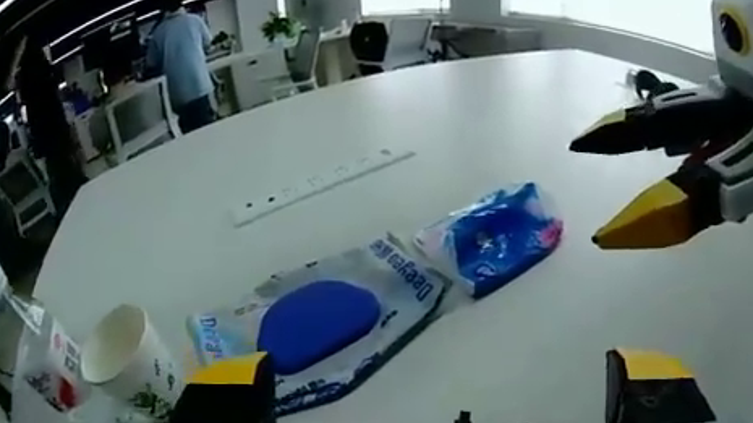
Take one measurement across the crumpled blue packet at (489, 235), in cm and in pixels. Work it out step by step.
Physical span: about 8.2 cm
Edge pixels: (471, 204), (514, 277)
Span in pixels = sqrt((514 - 471)^2 + (277 - 204)^2) = 85 px
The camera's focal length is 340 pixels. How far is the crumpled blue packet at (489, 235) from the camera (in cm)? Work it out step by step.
Distance = focal length * physical span / span in pixels = 340 * 8.2 / 85 = 32.8 cm
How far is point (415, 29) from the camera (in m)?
2.304
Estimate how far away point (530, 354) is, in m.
0.240
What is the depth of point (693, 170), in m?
0.130
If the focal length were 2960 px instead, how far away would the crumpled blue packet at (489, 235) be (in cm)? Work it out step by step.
Distance = focal length * physical span / span in pixels = 2960 * 8.2 / 85 = 285.6 cm
